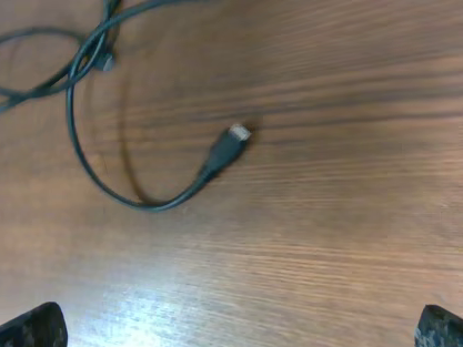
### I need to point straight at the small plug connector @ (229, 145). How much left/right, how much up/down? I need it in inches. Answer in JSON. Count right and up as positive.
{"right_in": -0.4, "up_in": 0.2}

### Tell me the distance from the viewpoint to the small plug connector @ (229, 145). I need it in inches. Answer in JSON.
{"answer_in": 9.1}

